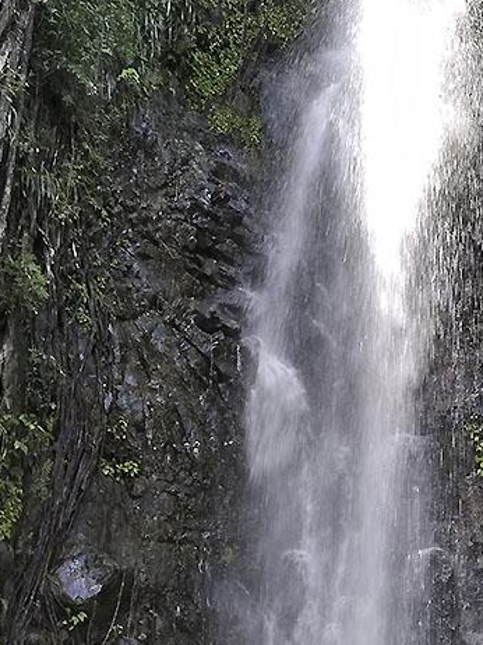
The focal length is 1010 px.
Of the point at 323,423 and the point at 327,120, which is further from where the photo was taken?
the point at 327,120

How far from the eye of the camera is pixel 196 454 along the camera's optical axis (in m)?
9.50

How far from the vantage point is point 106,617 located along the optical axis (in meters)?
8.21

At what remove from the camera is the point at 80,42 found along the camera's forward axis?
10.1 m

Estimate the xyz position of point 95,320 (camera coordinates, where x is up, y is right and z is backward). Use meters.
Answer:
(0.01, -1.33, -9.52)

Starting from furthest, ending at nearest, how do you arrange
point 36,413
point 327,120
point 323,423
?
point 327,120
point 323,423
point 36,413

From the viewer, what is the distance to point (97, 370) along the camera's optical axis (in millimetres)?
9300

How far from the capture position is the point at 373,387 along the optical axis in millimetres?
10501

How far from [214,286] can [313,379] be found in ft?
4.64

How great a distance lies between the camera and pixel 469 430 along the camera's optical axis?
9773 mm

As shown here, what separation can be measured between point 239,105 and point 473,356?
444 cm

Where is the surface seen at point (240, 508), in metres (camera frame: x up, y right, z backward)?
(-1.77, 0.00, -9.53)

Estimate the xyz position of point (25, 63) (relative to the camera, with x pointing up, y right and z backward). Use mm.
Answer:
(2264, -1875, -9329)

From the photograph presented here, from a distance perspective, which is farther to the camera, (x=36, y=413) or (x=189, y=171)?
(x=189, y=171)

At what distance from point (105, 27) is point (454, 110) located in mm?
4364

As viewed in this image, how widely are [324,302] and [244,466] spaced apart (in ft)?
7.68

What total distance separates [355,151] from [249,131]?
1.34m

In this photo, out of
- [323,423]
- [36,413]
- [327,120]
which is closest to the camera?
[36,413]

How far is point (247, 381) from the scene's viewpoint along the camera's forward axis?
406 inches

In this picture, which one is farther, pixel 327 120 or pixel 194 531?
pixel 327 120

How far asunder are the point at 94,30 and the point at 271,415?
4.22 meters

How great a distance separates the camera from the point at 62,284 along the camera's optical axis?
30.8 feet

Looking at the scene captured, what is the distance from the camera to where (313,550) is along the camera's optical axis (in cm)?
947
